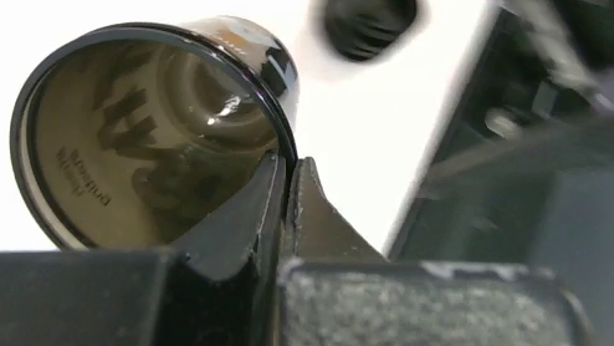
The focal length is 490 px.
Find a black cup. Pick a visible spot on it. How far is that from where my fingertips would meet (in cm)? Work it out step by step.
Where the fingertips would meet: pixel (289, 165), depth ≈ 14.9 cm
Black cup: pixel (143, 122), depth ≈ 19.3 cm
Ahead = object depth − fingertip depth = 19.3 − 14.9 = 4.4 cm
Right of the fingertips ≈ -5.9 cm
Down from the fingertips ≈ -1.2 cm
Straight-line distance = √(ahead² + right² + down²) = √(4.4² + (-5.9)² + (-1.2)²) = 7.5 cm
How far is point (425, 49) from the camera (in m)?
0.517
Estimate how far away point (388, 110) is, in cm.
49.4
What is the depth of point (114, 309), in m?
0.031
